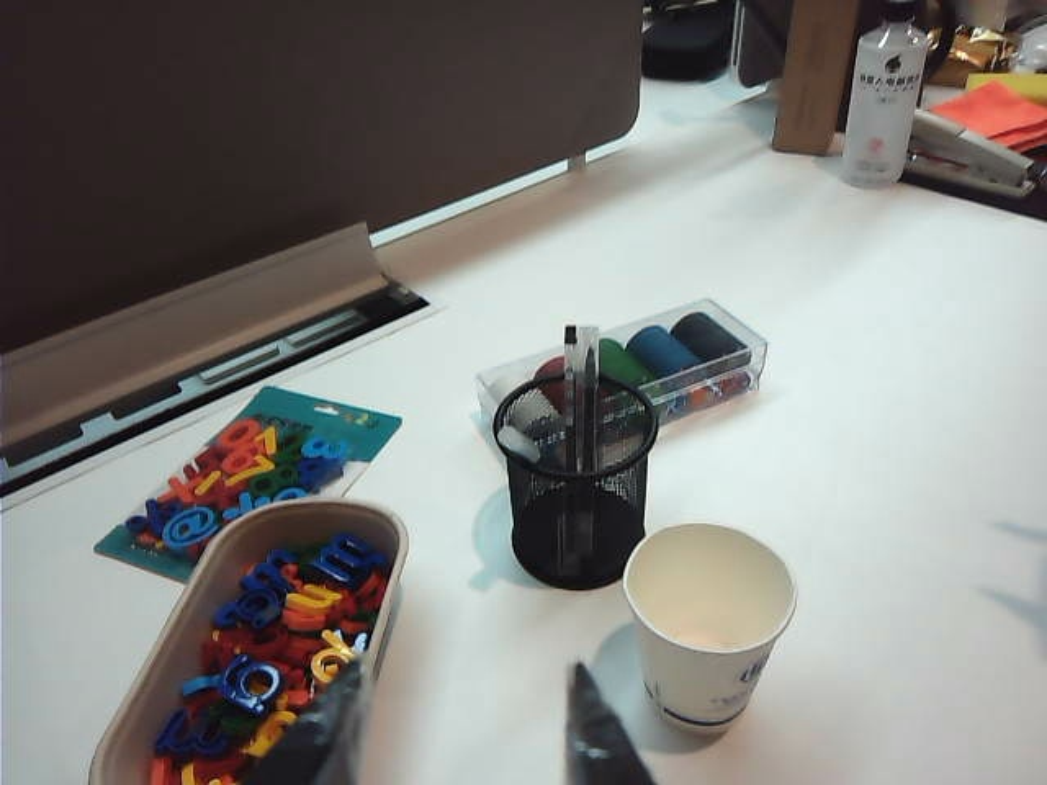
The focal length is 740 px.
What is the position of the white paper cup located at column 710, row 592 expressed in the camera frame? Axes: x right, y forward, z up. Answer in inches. (3.5, 15.0, -4.0)
